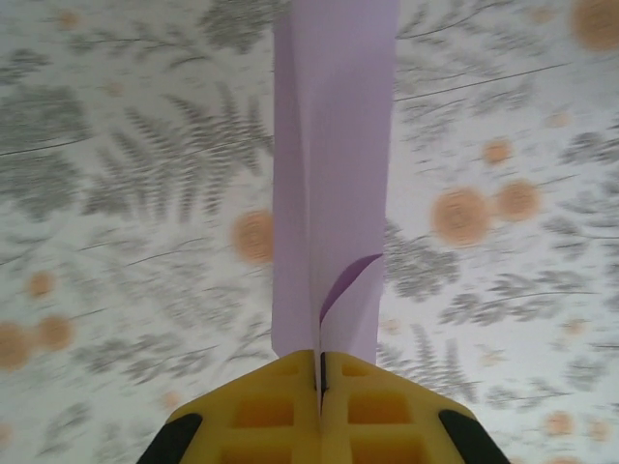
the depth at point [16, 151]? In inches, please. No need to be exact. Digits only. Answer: 11
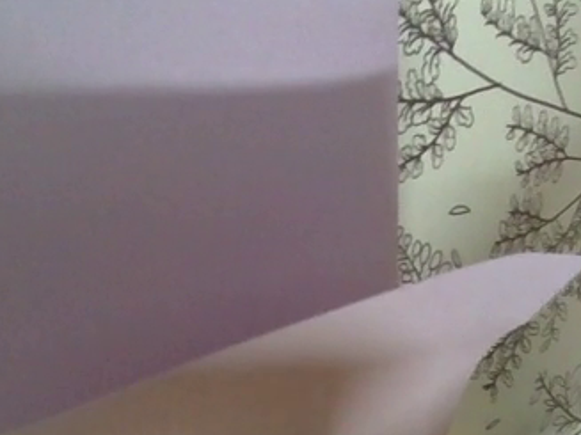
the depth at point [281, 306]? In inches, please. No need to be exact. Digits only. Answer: 4
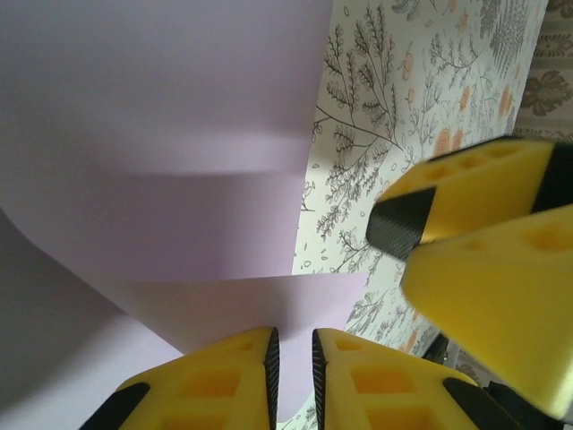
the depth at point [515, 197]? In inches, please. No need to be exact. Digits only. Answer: 5
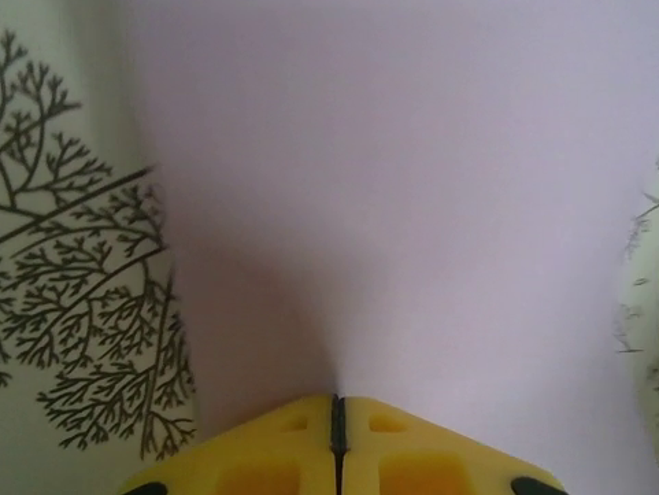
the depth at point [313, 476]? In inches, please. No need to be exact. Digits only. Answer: 3
